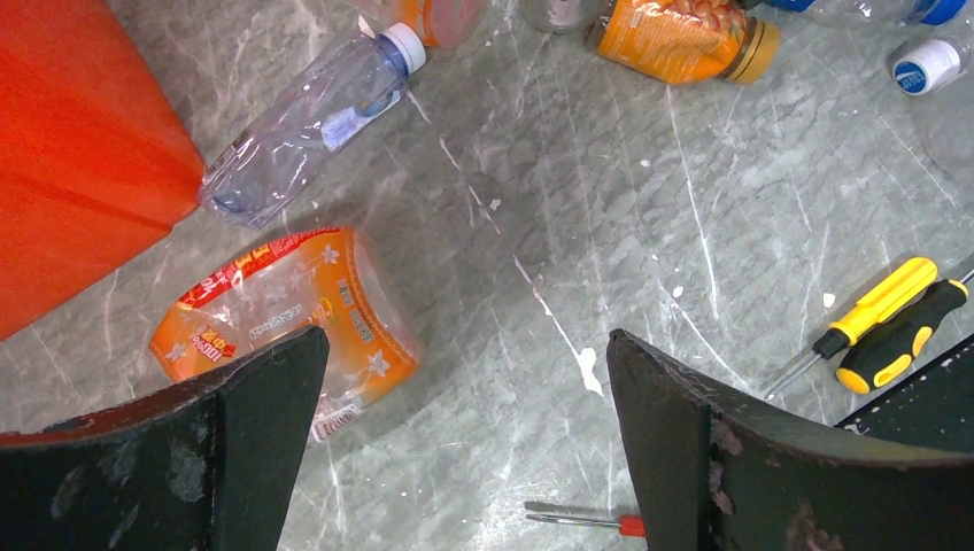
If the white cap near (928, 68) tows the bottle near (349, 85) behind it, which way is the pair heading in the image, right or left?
right
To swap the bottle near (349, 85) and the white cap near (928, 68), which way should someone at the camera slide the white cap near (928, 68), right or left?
left
